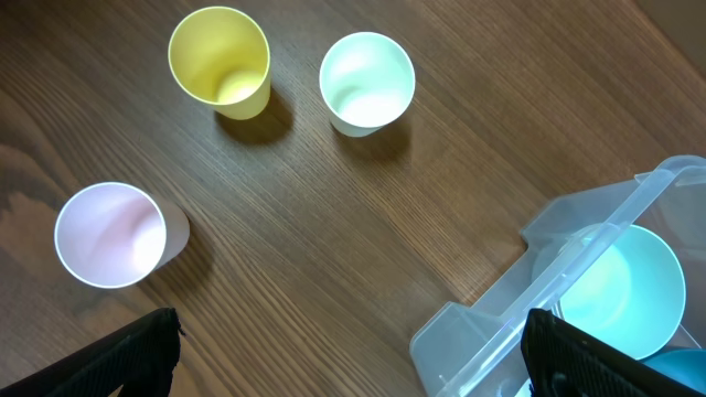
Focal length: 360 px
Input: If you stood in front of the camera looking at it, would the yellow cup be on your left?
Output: no
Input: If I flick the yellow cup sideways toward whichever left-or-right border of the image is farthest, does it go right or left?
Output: right
